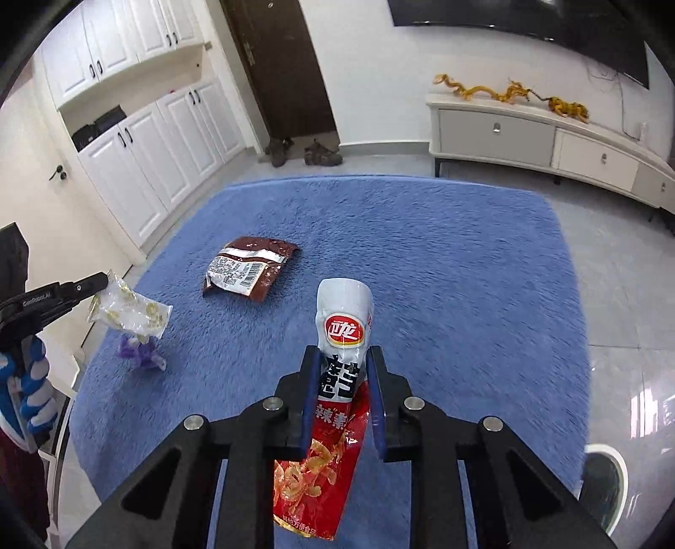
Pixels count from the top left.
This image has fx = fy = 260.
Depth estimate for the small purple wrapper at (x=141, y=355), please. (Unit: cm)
Maybe 21 centimetres.
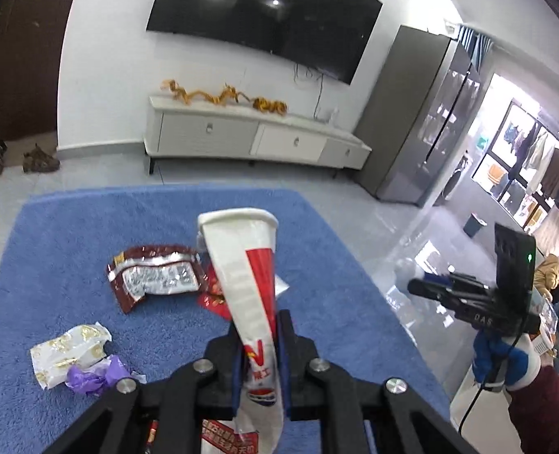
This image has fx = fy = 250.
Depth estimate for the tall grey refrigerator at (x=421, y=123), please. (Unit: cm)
Maybe 169 centimetres.
